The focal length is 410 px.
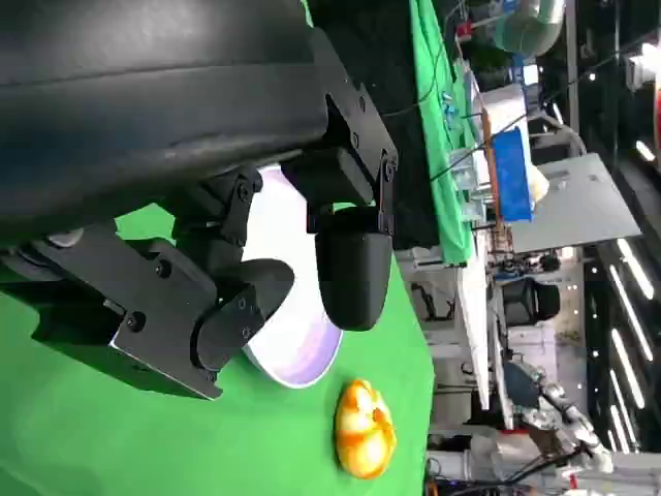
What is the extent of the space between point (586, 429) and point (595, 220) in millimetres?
1171

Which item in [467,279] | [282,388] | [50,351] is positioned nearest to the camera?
[50,351]

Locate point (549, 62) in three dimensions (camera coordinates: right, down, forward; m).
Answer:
(2.058, -1.809, 3.876)

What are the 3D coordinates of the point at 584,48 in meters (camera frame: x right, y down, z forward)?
(2.322, -1.896, 3.765)

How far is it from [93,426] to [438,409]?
12.660 feet

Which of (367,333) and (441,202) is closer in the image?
(367,333)

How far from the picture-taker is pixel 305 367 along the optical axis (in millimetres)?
369

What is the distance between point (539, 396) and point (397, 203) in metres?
1.82

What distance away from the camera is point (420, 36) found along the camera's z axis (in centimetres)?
82.2

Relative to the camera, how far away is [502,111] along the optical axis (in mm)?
1929

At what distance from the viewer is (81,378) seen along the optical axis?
198mm

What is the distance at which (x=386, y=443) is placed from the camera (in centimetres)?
44.1

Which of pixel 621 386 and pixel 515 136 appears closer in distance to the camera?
pixel 515 136

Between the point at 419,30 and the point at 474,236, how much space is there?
83.6 cm

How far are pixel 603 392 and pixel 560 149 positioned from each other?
7.773 feet

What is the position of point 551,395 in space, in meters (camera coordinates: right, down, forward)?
(1.157, 0.788, 2.172)

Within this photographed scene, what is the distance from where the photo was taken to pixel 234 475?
0.28m

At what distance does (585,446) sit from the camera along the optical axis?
184.6cm

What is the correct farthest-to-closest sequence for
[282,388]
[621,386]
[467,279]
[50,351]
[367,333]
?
1. [621,386]
2. [467,279]
3. [367,333]
4. [282,388]
5. [50,351]

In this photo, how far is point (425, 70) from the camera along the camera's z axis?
0.85m

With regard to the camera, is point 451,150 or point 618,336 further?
point 618,336

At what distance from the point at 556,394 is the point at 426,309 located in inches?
54.08

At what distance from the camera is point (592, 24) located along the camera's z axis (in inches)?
144.76
